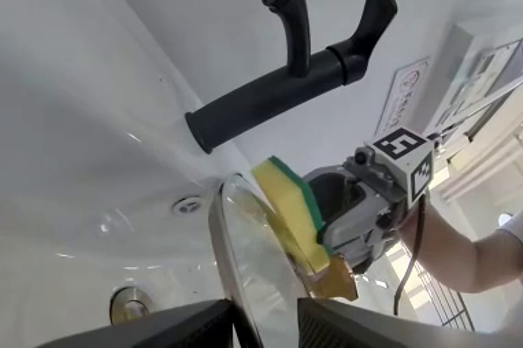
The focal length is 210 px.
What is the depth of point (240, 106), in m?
0.178
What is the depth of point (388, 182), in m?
0.228
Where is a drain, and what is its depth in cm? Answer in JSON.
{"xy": [185, 206], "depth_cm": 17.5}
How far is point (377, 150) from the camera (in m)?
0.244
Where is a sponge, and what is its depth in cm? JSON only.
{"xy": [288, 193], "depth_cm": 17.5}
